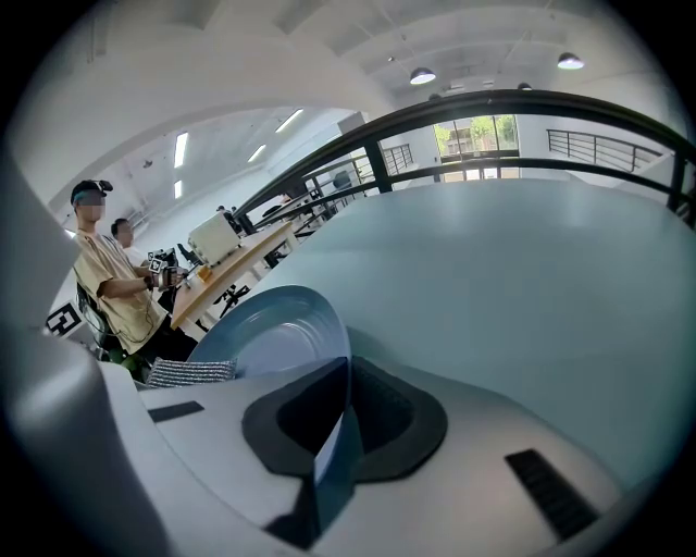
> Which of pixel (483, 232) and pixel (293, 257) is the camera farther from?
Out of pixel (483, 232) and pixel (293, 257), the one further from the camera is pixel (293, 257).
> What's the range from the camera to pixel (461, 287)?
Pixel (461, 287) lies at roughly 145mm from the camera.
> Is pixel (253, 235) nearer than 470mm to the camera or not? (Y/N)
N
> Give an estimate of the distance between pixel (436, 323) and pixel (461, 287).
The distance of pixel (436, 323) from pixel (461, 287) is about 50mm.
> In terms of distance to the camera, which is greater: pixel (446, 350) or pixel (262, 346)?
Looking at pixel (446, 350) and pixel (262, 346), the one further back is pixel (262, 346).
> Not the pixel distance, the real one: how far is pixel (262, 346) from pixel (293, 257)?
The Euclidean distance from pixel (262, 346) to pixel (293, 257) measures 248mm.
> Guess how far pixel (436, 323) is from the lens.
Pixel (436, 323) appears at a camera distance of 129mm.
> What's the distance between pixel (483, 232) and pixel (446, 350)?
The segment joining pixel (483, 232) and pixel (446, 350) has a length of 191mm.
